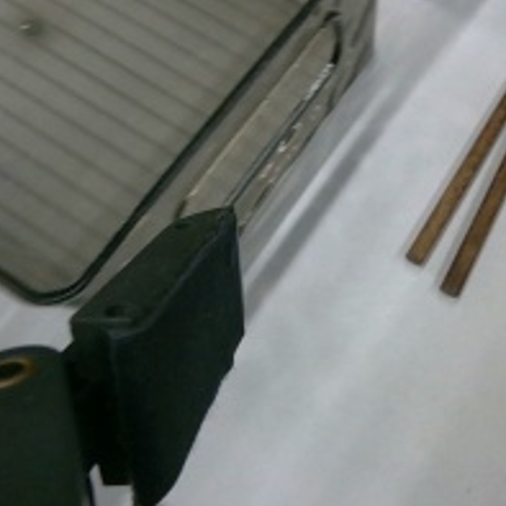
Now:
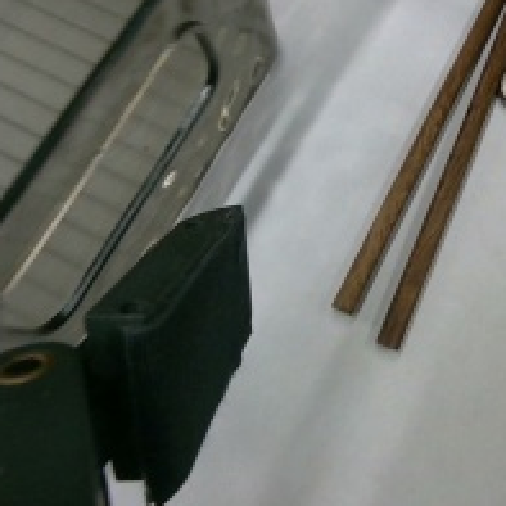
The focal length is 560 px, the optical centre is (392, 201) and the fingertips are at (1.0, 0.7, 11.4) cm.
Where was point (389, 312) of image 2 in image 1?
[452, 265]
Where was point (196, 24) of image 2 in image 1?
[338, 16]
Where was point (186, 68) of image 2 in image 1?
[321, 49]
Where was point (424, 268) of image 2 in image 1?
[483, 232]
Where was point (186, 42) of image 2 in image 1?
[326, 31]
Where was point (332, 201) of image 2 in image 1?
[410, 174]
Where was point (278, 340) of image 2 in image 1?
[359, 280]
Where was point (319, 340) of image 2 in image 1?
[392, 283]
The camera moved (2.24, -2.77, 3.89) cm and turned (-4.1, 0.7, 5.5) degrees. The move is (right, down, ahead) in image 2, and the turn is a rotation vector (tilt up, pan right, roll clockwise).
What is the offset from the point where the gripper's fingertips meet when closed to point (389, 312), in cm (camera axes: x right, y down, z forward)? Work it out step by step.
In image 1: (452, 265)
Lens distortion: small
With the camera's turn undone = (452, 265) rotated by (4.1, -0.7, -5.5) degrees = (449, 219)
Parallax in y = 219 - 312 = -93 px
Pixels from centre = 219 - 201 = 18 px
Depth = (focal length × move down - pixels from centre × move ahead) / parallax = (560 × (-2.77) - 18 × 3.89) / (-93) = (-1551.2 - 70.02) / (-93) = -1621.22 / (-93) = 17.4 cm
Right of the camera = (x - centre x) × depth / focal length = (389 - 392) × 17.4 / 560 = -0.1 cm
Down from the camera = (y - centre y) × depth / focal length = (312 - 201) × 17.4 / 560 = 3.4 cm
From the fingertips = (right, down, depth) - fingertips = (-0.1, 3.4, 17.4) - (1.0, 0.7, 11.4) = (-1.1, 2.7, 6.0) cm
If I closed now, would that point be between the fingertips? no
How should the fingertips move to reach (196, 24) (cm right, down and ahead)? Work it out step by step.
In image 1: (338, 16)
Lens distortion: small
With the camera's turn undone = (338, 16) rotated by (4.1, -0.7, -5.5) degrees = (310, -23)
Parallax in x = 310 - 196 = 114 px
Pixels from centre = 310 - 392 = -82 px
Depth = (focal length × move right - pixels from centre × move ahead) / parallax = (560 × 2.24 - (-82) × 3.89) / 114 = (1254.4 - (-318.98)) / 114 = 1573.38 / 114 = 13.8 cm
Right of the camera = (x - centre x) × depth / focal length = (196 - 392) × 13.8 / 560 = -4.8 cm
Down from the camera = (y - centre y) × depth / focal length = (24 - 201) × 13.8 / 560 = -4.4 cm
From the fingertips = (right, down, depth) - fingertips = (-4.8, -4.4, 13.8) - (1.0, 0.7, 11.4) = (-5.8, -5.1, 2.4) cm
If I closed now, would that point be between the fingertips? no
